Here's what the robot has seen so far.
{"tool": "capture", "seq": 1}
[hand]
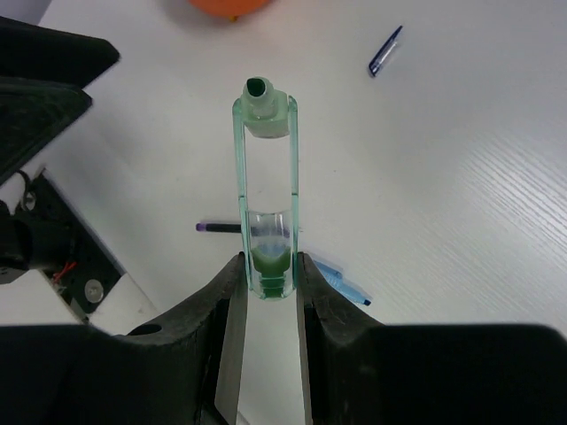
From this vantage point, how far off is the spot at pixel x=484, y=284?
approximately 29.6cm
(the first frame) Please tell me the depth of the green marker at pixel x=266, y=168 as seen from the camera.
approximately 36.5cm
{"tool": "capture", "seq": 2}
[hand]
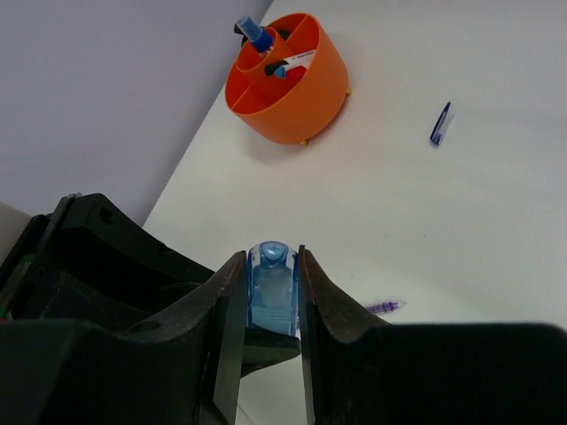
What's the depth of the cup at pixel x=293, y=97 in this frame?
approximately 38.5cm
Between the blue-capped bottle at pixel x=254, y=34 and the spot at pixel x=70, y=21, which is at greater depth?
the spot at pixel x=70, y=21
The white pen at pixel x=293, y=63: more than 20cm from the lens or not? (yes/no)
yes
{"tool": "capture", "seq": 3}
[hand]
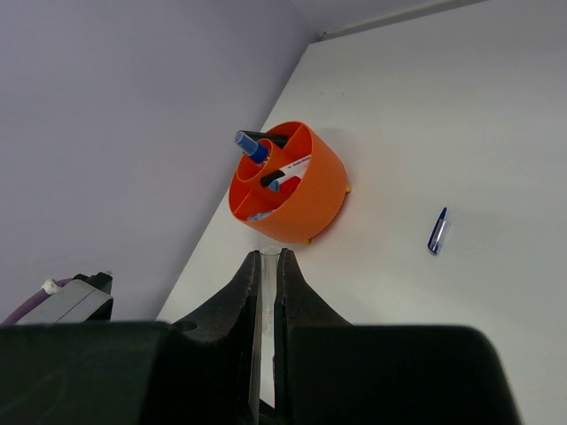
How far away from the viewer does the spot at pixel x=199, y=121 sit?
approximately 65.9cm
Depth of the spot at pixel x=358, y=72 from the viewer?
approximately 57.4cm
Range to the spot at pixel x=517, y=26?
approximately 40.2cm
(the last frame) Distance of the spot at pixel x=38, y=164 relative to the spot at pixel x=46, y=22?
approximately 20.5cm
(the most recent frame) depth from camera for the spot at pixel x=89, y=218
approximately 58.5cm
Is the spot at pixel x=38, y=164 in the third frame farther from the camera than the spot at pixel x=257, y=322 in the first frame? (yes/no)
yes
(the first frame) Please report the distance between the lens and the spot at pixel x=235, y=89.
approximately 37.9cm
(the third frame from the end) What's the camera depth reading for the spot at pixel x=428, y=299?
approximately 31.1cm
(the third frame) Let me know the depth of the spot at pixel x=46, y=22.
approximately 49.5cm
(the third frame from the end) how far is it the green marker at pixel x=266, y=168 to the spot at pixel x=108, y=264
approximately 23.6cm
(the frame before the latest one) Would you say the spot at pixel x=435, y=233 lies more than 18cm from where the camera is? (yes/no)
yes
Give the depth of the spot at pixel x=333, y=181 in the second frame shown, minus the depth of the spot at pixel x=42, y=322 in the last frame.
26.3cm
